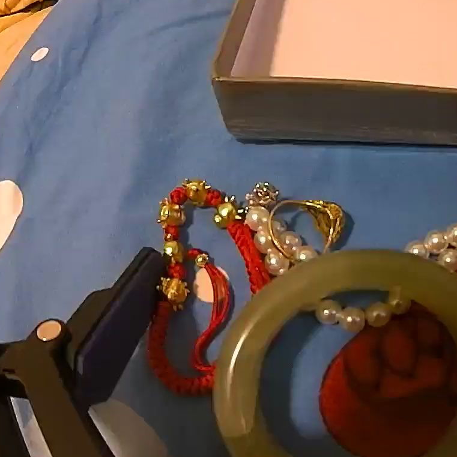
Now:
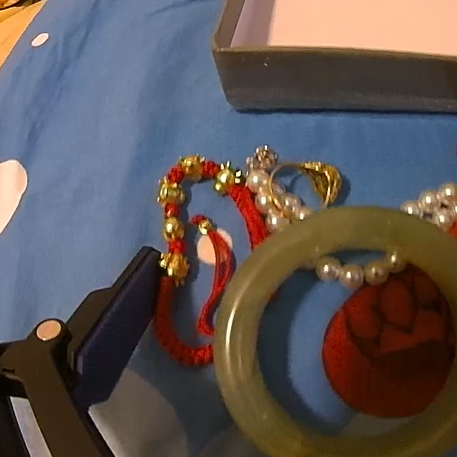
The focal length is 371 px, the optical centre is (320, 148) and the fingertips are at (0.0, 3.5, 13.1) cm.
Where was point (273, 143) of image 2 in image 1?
[274, 177]
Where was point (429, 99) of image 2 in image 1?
[438, 133]
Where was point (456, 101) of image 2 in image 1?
out of view
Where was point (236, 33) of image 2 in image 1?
[237, 61]
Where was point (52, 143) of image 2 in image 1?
[50, 160]
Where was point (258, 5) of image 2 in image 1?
[262, 28]
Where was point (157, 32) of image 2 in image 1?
[159, 50]
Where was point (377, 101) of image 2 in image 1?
[384, 134]
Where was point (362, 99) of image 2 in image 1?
[368, 132]
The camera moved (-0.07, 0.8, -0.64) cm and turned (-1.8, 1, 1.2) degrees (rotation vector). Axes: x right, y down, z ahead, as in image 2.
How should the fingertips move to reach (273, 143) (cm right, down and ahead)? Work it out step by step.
Same point in image 1: (274, 177)
Lens distortion: small
With the camera's turn undone = (274, 177) rotated by (1.8, -1, -1.2) degrees = (268, 166)
Disparity in y = 166 - 143 = 23 px
Pixels from centre = 166 - 148 = 18 px
Depth = (focal length * move down - pixels from centre * move ahead) / disparity = (371 * 0.8 - 18 * (-0.64)) / 23 = (296.8 - (-11.52)) / 23 = 308.32 / 23 = 13.4 cm
Right of the camera = (x - centre x) * depth / focal length = (273 - 320) * 13.4 / 371 = -1.7 cm
Down from the camera = (y - centre y) * depth / focal length = (143 - 148) * 13.4 / 371 = -0.2 cm
Offset = (right, down, depth) - fingertips = (-1.7, -0.2, 13.4) - (0.0, 3.5, 13.1) = (-1.7, -3.7, 0.3) cm
Is that point where the fingertips would close? no
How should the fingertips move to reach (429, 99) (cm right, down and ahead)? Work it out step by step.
Same point in image 1: (438, 133)
Lens distortion: small
With the camera's turn undone = (438, 133) rotated by (1.8, -1, -1.2) degrees = (431, 119)
Disparity in y = 119 - 99 = 20 px
Pixels from centre = 119 - 148 = -29 px
Depth = (focal length * move down - pixels from centre * move ahead) / disparity = (371 * 0.8 - (-29) * (-0.64)) / 20 = (296.8 - 18.56) / 20 = 278.24 / 20 = 13.9 cm
Right of the camera = (x - centre x) * depth / focal length = (429 - 320) * 13.9 / 371 = 4.1 cm
Down from the camera = (y - centre y) * depth / focal length = (99 - 148) * 13.9 / 371 = -1.8 cm
Offset = (right, down, depth) - fingertips = (4.1, -1.8, 13.9) - (0.0, 3.5, 13.1) = (4.1, -5.3, 0.8) cm
Is that point where the fingertips would close? no
